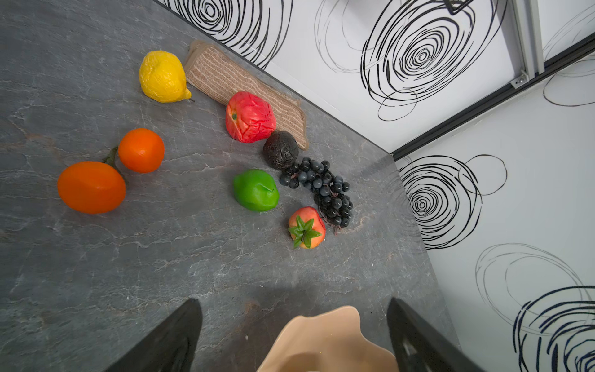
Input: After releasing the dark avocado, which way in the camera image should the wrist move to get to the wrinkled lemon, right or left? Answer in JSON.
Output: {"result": "left"}
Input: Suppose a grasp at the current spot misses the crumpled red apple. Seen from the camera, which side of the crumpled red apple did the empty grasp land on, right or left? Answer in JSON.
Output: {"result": "right"}
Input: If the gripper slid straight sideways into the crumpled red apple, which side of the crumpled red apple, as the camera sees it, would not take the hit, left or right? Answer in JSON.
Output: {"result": "left"}
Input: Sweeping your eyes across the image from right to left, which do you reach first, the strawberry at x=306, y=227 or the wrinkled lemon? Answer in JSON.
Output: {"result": "the strawberry"}
